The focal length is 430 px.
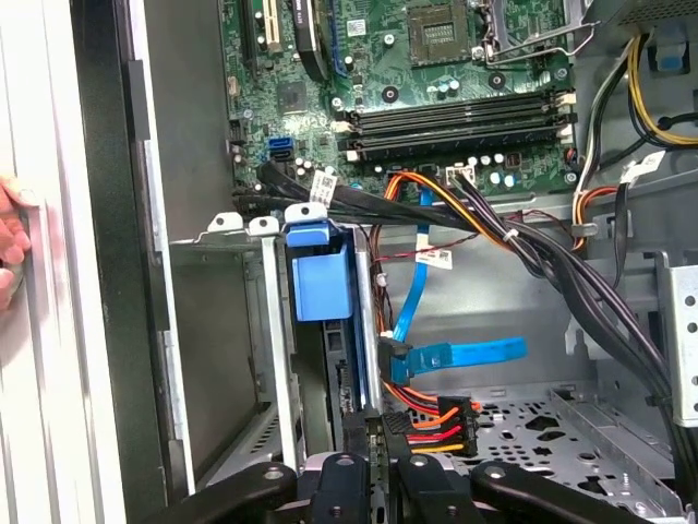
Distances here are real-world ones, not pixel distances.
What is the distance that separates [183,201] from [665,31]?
323 millimetres

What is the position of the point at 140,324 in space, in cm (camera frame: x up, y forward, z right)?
(-2.3, 16.7, -8.0)

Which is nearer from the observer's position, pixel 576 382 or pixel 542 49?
pixel 542 49

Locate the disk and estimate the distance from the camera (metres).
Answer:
(320, 282), 0.176 metres

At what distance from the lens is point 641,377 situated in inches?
7.60

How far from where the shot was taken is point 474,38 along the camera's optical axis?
11.89 inches

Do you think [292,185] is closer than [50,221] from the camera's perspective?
Yes

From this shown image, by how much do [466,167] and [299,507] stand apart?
234mm

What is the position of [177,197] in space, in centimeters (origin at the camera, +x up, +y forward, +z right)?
(3.6, 22.5, -8.8)

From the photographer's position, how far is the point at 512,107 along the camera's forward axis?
0.29 metres

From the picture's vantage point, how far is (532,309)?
0.32 meters

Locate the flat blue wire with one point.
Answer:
[469, 352]

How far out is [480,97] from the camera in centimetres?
30.0

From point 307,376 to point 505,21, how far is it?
27.7cm

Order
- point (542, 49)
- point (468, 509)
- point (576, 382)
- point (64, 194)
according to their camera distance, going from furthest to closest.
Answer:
point (64, 194) > point (576, 382) > point (542, 49) > point (468, 509)

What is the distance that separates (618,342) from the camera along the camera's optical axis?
19.5cm

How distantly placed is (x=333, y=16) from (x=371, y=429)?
0.922 feet

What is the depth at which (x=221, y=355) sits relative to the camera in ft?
0.89

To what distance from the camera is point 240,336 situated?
312mm
